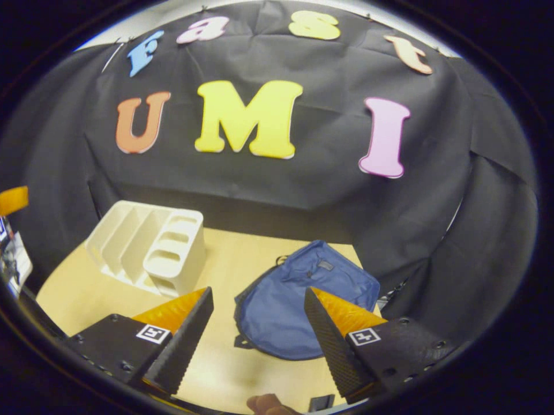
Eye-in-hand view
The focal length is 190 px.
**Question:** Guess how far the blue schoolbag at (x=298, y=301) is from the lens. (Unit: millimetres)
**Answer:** around 425 millimetres

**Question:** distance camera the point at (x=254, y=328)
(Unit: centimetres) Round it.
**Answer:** around 35 centimetres

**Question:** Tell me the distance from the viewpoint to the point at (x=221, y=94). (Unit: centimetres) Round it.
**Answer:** around 52 centimetres

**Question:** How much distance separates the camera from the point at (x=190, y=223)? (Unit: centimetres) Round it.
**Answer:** around 49 centimetres

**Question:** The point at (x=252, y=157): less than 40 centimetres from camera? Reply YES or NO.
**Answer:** NO

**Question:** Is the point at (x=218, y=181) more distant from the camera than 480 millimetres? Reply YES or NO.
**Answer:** YES

